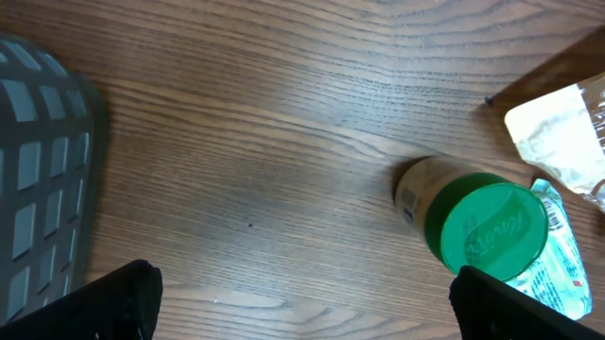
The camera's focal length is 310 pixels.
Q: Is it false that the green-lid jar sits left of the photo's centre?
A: yes
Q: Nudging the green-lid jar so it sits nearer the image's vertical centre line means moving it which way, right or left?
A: left
